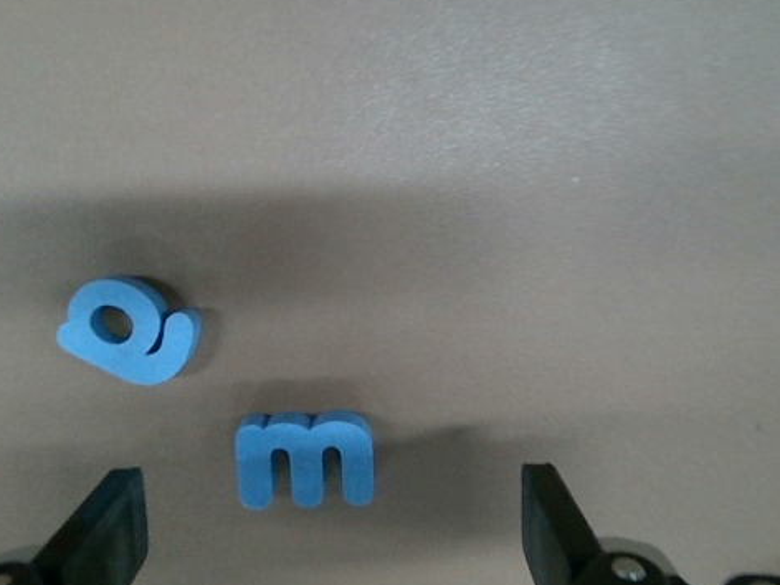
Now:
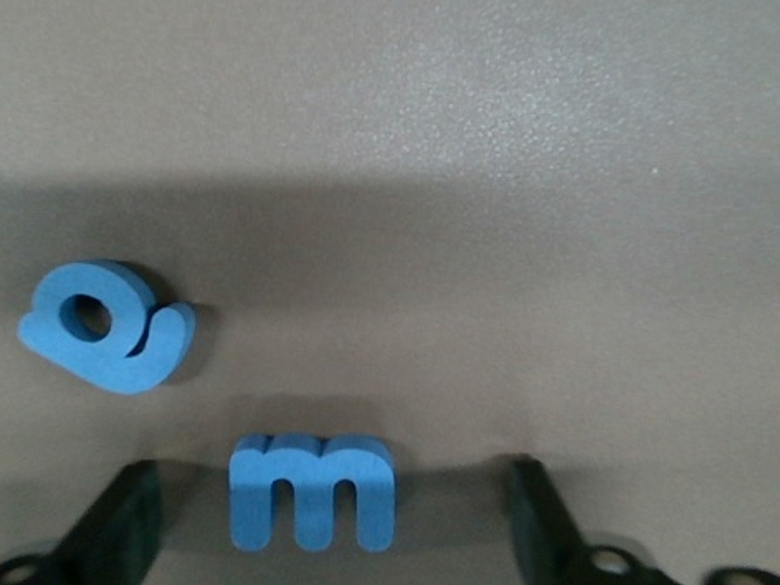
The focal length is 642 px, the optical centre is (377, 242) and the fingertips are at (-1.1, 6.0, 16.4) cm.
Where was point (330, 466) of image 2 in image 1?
[318, 436]
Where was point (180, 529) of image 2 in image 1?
[198, 491]
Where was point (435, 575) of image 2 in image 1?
[413, 524]
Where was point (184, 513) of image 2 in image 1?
[199, 479]
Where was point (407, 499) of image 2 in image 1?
[384, 462]
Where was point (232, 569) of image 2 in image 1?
[242, 522]
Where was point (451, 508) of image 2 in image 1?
[425, 467]
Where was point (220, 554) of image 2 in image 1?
[231, 511]
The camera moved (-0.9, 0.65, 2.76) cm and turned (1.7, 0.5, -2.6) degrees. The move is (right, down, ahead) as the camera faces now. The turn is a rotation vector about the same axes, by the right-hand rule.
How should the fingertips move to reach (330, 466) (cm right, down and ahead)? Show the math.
Match in image 1: (318, 436)
Lens distortion: small
Corrected for the turn = (318, 436) rotated by (-1.7, -0.5, 2.6) degrees = (302, 454)
Parallax in x = 302 - 330 = -28 px
Pixels from centre = 302 - 377 = -75 px
Depth = (focal length * move right - pixels from centre * move ahead) / parallax = (642 * (-0.9) - (-75) * 2.76) / (-28) = (-577.8 - (-207)) / (-28) = -370.8 / (-28) = 13.2 cm
Right of the camera = (x - centre x) * depth / focal length = (330 - 377) * 13.2 / 642 = -1.0 cm
Down from the camera = (y - centre y) * depth / focal length = (466 - 242) * 13.2 / 642 = 4.6 cm
Offset = (right, down, depth) - fingertips = (-1.0, 4.6, 13.2) - (-1.1, 6.0, 16.4) = (0.1, -1.4, -3.2) cm
Would the fingertips close on that exact spot? maybe
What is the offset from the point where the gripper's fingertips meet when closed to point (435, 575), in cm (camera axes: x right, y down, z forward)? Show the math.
Match in image 1: (413, 524)
Lens distortion: small
Corrected for the turn = (413, 524) rotated by (-1.7, -0.5, 2.6) degrees = (394, 548)
Parallax in x = 394 - 435 = -41 px
Pixels from centre = 394 - 377 = 17 px
Depth = (focal length * move right - pixels from centre * move ahead) / parallax = (642 * (-0.9) - 17 * 2.76) / (-41) = (-577.8 - 46.92) / (-41) = -624.72 / (-41) = 15.2 cm
Right of the camera = (x - centre x) * depth / focal length = (435 - 377) * 15.2 / 642 = 1.4 cm
Down from the camera = (y - centre y) * depth / focal length = (575 - 242) * 15.2 / 642 = 7.9 cm
Offset = (right, down, depth) - fingertips = (1.4, 7.9, 15.2) - (-1.1, 6.0, 16.4) = (2.5, 1.9, -1.2) cm
Would the fingertips close on that exact spot? no
